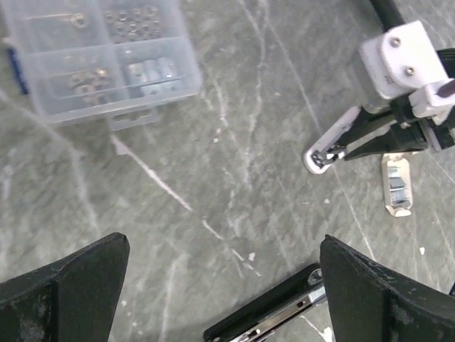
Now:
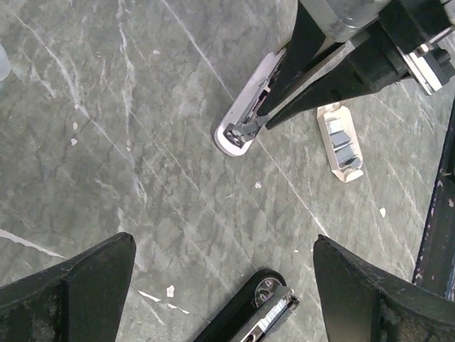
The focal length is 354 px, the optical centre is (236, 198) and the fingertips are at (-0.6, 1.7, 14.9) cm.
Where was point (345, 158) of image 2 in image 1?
[398, 198]
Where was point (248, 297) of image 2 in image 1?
[303, 278]
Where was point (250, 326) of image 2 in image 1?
[302, 295]
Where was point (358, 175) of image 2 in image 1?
[406, 214]
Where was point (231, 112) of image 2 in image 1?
[318, 142]
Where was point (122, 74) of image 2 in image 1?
[253, 104]
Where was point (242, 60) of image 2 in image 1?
[333, 110]
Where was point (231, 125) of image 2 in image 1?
[317, 151]
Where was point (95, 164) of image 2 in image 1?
[225, 157]
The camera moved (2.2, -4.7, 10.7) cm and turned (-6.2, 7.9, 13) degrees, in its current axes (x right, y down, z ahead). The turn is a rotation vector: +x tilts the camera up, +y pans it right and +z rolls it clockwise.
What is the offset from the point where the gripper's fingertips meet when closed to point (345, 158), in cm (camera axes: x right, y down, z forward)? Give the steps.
In image 1: (398, 198)
Lens distortion: small
With the camera's turn undone = (398, 198) rotated by (6.2, -7.9, -13) degrees = (336, 131)
Shift in y = 131 − 158 = -27 px
Pixels from centre = 131 − 198 = -67 px
Depth = (focal length × move down − pixels from centre × move ahead) ÷ shift = (354 × (-4.7) − (-67) × 10.7) ÷ (-27) = (-1663.8 − (-716.9)) ÷ (-27) = -946.9 ÷ (-27) = 35.1 cm
Right of the camera = (x − centre x) × depth ÷ focal length = (345 − 236) × 35.1 ÷ 354 = 10.8 cm
Down from the camera = (y − centre y) × depth ÷ focal length = (158 − 198) × 35.1 ÷ 354 = -4.0 cm
Offset = (right, down, depth) − fingertips = (10.8, -4.0, 35.1) − (-0.6, 1.7, 14.9) = (11.4, -5.7, 20.2) cm
If I closed now, would that point be between the fingertips? no
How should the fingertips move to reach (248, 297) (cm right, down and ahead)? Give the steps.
In image 1: (303, 278)
Lens distortion: small
With the camera's turn undone = (303, 278) rotated by (6.2, -7.9, -13) degrees = (264, 227)
Shift in y = 227 − 297 = -70 px
Pixels from centre = 227 − 198 = 29 px
Depth = (focal length × move down − pixels from centre × move ahead) ÷ shift = (354 × (-4.7) − 29 × 10.7) ÷ (-70) = (-1663.8 − 310.3) ÷ (-70) = -1974.1 ÷ (-70) = 28.2 cm
Right of the camera = (x − centre x) × depth ÷ focal length = (248 − 236) × 28.2 ÷ 354 = 1.0 cm
Down from the camera = (y − centre y) × depth ÷ focal length = (297 − 198) × 28.2 ÷ 354 = 7.9 cm
Offset = (right, down, depth) − fingertips = (1.0, 7.9, 28.2) − (-0.6, 1.7, 14.9) = (1.6, 6.2, 13.3) cm
If I closed now, would that point be between the fingertips? no
